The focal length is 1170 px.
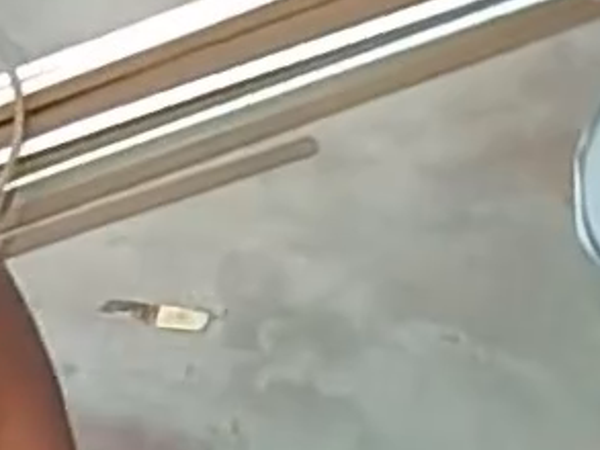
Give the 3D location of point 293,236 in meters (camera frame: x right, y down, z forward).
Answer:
(-0.004, 0.010, 1.094)

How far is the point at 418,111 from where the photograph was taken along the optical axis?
3.689 ft

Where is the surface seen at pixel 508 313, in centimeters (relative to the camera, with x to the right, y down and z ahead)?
(18.5, 7.9, 102.5)

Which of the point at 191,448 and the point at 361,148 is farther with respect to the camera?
the point at 361,148

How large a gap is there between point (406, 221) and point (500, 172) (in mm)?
100

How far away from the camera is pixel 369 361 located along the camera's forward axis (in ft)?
3.37

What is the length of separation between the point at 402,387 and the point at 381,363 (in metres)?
0.03

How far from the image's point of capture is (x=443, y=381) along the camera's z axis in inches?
39.69

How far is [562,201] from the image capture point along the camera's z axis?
1.06 m

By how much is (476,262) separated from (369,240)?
101mm

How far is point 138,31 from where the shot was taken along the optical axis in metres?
1.22

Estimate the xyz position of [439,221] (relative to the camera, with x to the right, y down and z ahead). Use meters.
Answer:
(0.130, -0.003, 1.079)

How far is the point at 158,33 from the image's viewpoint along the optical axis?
1.22 metres

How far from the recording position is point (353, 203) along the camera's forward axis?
1099mm

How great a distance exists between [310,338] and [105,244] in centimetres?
21.2

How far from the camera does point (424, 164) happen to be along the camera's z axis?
3.617 feet

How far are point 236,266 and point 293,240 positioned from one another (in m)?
0.06

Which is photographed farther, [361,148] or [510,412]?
[361,148]

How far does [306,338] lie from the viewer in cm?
104.6

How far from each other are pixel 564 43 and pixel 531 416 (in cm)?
37.4
